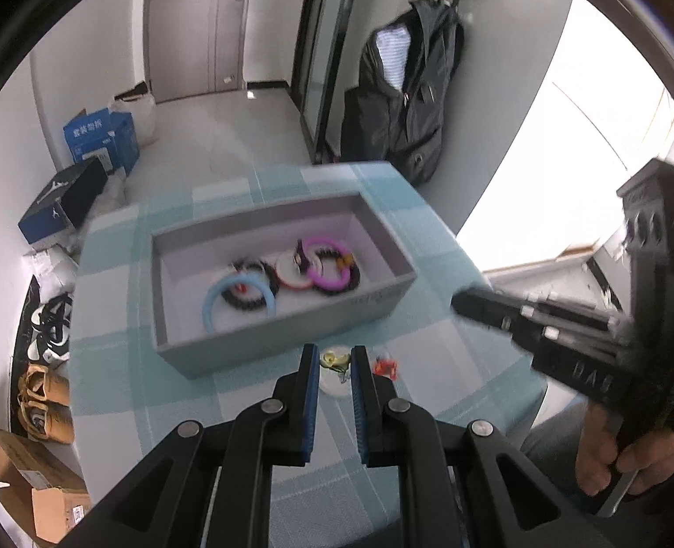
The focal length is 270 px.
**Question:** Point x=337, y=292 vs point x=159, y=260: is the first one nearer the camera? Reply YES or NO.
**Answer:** NO

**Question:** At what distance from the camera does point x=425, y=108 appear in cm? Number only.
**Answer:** 42

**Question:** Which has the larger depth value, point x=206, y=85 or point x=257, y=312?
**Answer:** point x=206, y=85

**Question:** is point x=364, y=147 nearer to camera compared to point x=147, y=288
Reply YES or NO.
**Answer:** NO

